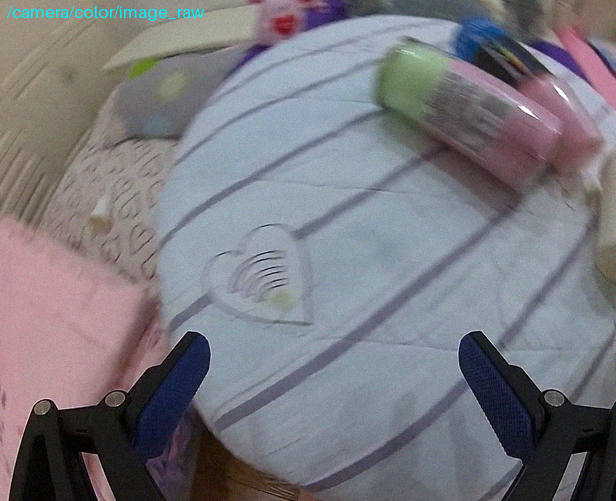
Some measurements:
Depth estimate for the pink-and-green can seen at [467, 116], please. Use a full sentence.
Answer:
The distance between the lens and the pink-and-green can seen at [467, 116] is 0.159 m.
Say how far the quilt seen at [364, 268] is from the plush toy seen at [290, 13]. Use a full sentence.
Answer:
Measured point to point, the quilt seen at [364, 268] and the plush toy seen at [290, 13] are 0.610 m apart.
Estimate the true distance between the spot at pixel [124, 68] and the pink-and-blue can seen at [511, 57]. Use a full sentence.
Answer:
The straight-line distance between the spot at pixel [124, 68] and the pink-and-blue can seen at [511, 57] is 1.473 m.
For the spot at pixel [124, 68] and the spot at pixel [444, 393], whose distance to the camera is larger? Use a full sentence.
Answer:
When the spot at pixel [124, 68] and the spot at pixel [444, 393] are compared by camera distance, the farther is the spot at pixel [124, 68].
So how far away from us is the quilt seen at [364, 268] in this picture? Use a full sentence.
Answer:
From where the picture was taken, the quilt seen at [364, 268] is about 0.172 m away.
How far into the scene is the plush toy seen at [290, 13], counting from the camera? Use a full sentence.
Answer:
The distance between the lens and the plush toy seen at [290, 13] is 0.496 m.
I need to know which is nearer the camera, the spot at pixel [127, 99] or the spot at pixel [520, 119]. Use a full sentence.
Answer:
Checking the spot at pixel [127, 99] against the spot at pixel [520, 119], the one with less depth is the spot at pixel [520, 119].
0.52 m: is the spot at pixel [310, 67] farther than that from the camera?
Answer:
no
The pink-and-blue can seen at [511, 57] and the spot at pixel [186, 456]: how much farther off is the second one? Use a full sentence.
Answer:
The distance from the camera to the spot at pixel [186, 456] minus the distance to the pink-and-blue can seen at [511, 57] comes out to 0.356 m.
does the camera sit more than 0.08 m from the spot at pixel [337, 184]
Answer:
yes
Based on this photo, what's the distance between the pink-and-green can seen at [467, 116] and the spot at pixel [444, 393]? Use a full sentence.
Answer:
Measured in 3D, the distance from the pink-and-green can seen at [467, 116] to the spot at pixel [444, 393] is 0.166 m.
